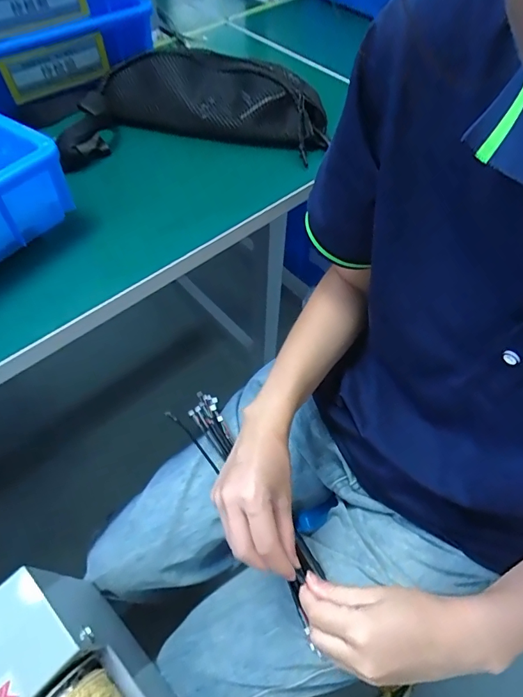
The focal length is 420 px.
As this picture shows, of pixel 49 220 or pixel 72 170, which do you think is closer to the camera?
pixel 49 220

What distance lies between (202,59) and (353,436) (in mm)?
446

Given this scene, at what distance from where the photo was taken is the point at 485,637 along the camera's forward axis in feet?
0.920

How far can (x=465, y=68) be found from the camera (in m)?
0.230

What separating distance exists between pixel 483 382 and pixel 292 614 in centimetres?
30.9

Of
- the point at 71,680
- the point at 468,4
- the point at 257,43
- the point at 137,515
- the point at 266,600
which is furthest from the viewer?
the point at 257,43

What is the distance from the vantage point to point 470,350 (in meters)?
0.310

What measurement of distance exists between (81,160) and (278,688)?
605 mm

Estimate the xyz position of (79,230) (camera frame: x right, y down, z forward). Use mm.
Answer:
(-177, -115, 409)

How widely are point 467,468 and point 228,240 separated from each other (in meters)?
0.296

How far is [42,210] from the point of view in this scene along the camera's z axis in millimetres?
383

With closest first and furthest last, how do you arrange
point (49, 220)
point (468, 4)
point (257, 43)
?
point (468, 4) → point (49, 220) → point (257, 43)

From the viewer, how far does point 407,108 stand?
251mm

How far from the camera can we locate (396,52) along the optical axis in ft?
0.814

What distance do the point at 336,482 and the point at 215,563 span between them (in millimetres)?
192

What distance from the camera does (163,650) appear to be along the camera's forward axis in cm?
48.3

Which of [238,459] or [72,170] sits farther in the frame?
[72,170]

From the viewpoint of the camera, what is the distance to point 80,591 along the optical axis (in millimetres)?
499

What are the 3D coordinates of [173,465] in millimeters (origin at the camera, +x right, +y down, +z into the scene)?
(-109, 145, 520)

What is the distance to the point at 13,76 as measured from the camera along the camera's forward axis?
51.6 cm

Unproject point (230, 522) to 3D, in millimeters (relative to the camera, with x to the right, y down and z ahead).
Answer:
(-24, 134, 321)

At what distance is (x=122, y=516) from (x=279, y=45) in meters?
0.781

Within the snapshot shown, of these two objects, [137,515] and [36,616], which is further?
[137,515]
